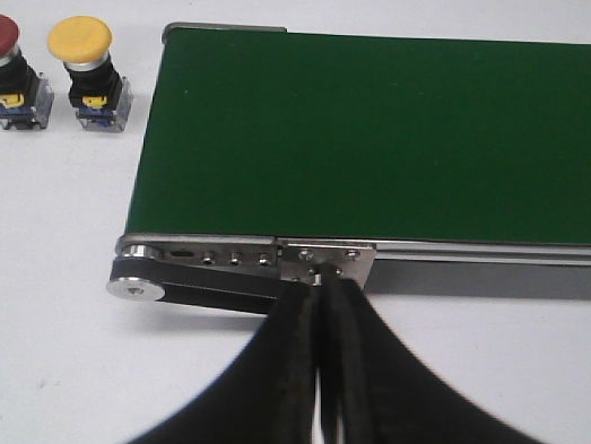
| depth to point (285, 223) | 11.4 inches |
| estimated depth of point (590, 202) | 11.8 inches |
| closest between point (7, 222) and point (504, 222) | point (504, 222) |
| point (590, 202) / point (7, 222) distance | 13.8 inches |
